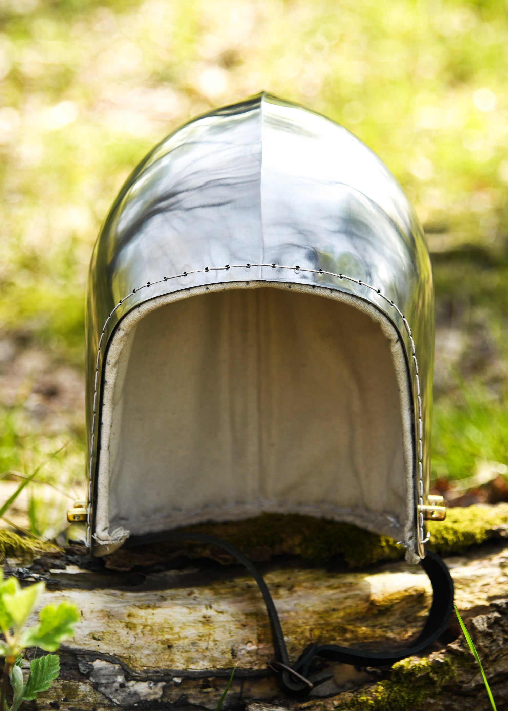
Depth of the beige canvas lining at pixel (253, 412) from the viewer? Tell me briefly.
Roughly 0.693 m from the viewpoint.
width of the beige canvas lining at pixel (253, 412)? Tell me briefly.
Just about 0.218 m.
So how far is the black leather chin strap at pixel (336, 652) from the beige canvas lining at pixel (253, 412)? Tell me briefly.
approx 0.198 m
